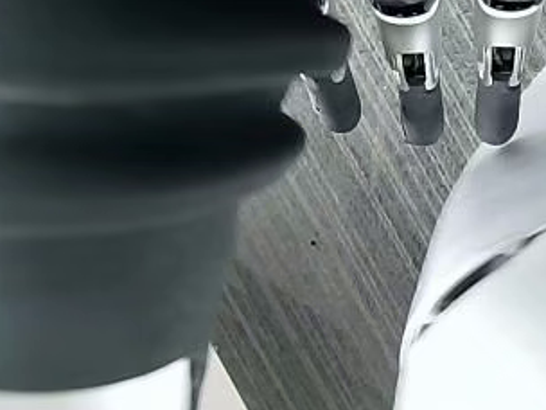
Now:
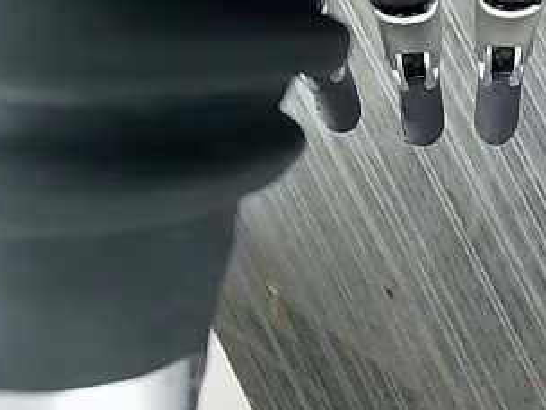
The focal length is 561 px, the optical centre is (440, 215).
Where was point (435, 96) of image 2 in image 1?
on the gripper
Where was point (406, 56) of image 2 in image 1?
on the gripper
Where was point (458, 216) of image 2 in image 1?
[358, 169]
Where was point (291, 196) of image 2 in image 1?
hidden
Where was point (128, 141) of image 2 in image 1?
on the gripper
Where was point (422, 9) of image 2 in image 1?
on the gripper
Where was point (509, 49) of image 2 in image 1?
on the gripper
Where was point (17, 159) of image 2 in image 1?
on the gripper
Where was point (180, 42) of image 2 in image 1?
on the gripper
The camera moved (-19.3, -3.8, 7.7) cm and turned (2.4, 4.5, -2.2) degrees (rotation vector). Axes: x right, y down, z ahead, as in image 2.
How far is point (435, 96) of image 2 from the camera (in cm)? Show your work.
In image 1: it moves with the camera, so can't triangulate
Estimated depth ≈ 19.8 cm
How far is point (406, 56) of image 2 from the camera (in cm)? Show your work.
In image 1: it moves with the camera, so can't triangulate
Estimated depth ≈ 17.1 cm
